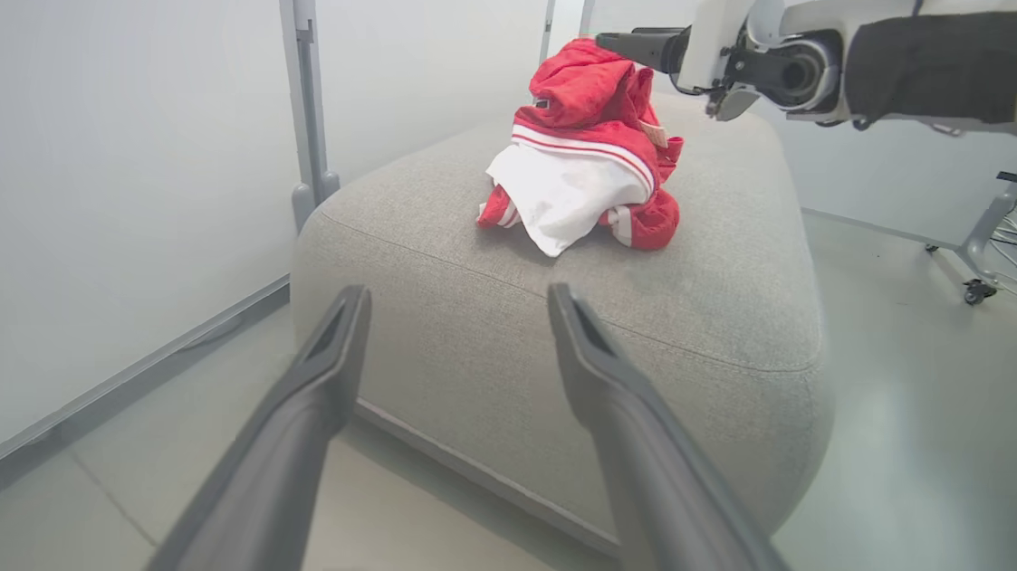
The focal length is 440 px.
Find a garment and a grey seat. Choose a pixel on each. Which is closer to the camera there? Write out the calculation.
Garment: pixel (586, 165), depth ~ 39.9 cm
Grey seat: pixel (706, 305), depth ~ 36.1 cm
Compare the depths: 36.1 < 39.9
Answer: grey seat
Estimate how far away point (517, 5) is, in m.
1.268
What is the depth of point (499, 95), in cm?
137.4
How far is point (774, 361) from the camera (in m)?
0.332
